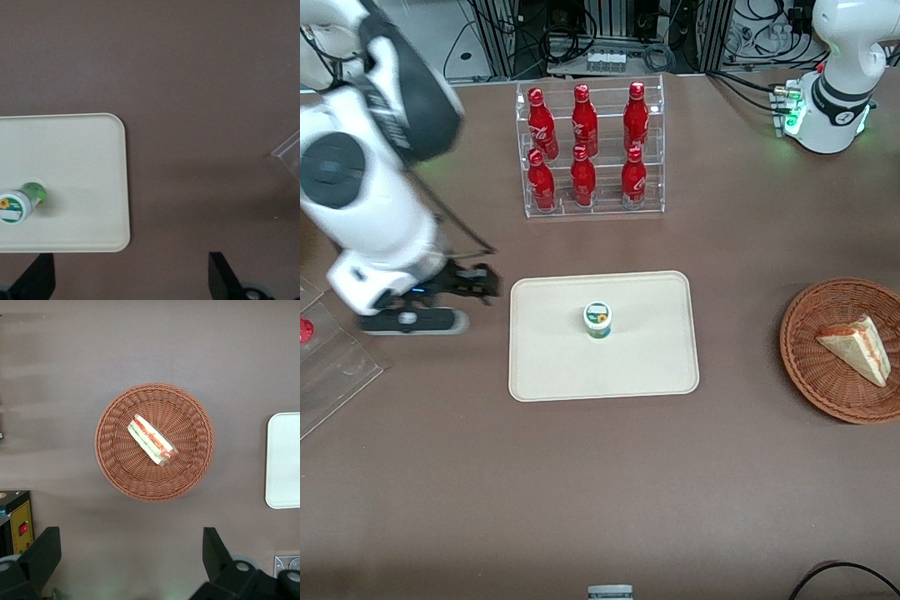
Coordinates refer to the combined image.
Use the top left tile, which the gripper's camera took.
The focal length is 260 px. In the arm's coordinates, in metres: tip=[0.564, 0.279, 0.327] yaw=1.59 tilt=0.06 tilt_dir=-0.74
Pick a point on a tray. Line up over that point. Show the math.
Tray: pixel (92, 157)
Going straight down, the gripper lands at: (151, 162)
Offset right in the image ≈ -0.109 m
Offset up in the image ≈ 0.012 m
Image right, in the arm's axes = (cos(yaw), sin(yaw)) = (cos(1.59), sin(1.59)) = (-0.019, 1.000)
Image up, in the arm's axes = (-sin(yaw), cos(yaw)) = (-1.000, -0.019)
Move = offset right × image right + offset up × image up = -0.109 × (-0.019, 1.000) + 0.012 × (-1.000, -0.019) = (-0.010, -0.109) m
Target = tip + move = (0.564, 0.279) + (-0.010, -0.109) = (0.554, 0.170) m
Length of the move = √((-0.010)² + (-0.109)²) = 0.109 m
Lined up already (within 0.02 m)? 0.109 ≥ 0.02, so no
